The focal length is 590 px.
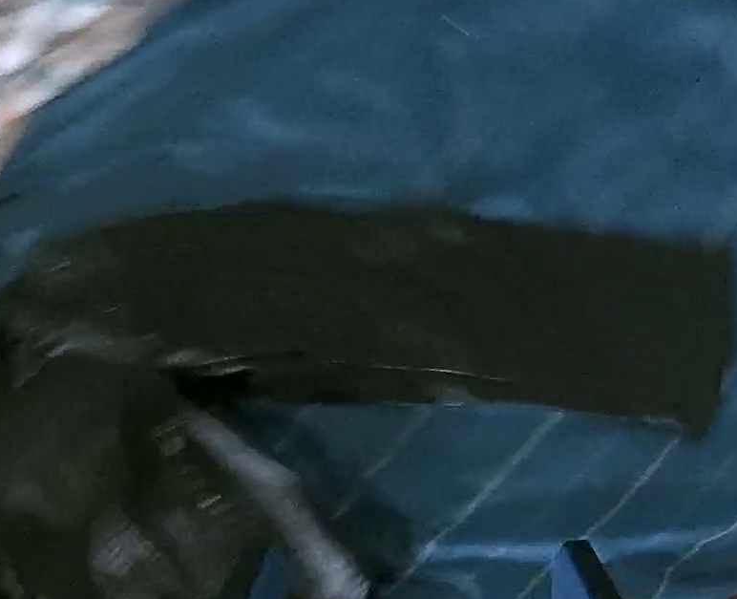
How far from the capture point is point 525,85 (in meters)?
0.300

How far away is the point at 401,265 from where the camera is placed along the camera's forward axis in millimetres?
299

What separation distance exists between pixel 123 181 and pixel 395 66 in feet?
0.679

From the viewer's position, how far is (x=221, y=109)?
1.233 ft

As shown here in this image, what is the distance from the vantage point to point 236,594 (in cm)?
9.4

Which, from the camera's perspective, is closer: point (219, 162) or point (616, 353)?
point (616, 353)

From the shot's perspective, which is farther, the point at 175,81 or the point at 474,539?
the point at 175,81

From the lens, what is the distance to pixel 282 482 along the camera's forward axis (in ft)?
1.058

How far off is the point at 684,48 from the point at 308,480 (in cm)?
32.8

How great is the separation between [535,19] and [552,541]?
0.964ft

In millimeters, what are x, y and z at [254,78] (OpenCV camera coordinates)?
(-78, -150, 372)

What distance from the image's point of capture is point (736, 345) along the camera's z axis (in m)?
0.251

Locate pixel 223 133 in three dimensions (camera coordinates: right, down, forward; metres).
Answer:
(-0.096, -0.111, 0.369)

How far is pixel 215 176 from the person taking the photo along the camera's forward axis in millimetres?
362

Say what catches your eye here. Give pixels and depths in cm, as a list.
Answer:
- jacket (383, 315): 30.1 cm

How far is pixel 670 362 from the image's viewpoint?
251 millimetres

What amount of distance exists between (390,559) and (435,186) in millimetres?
204
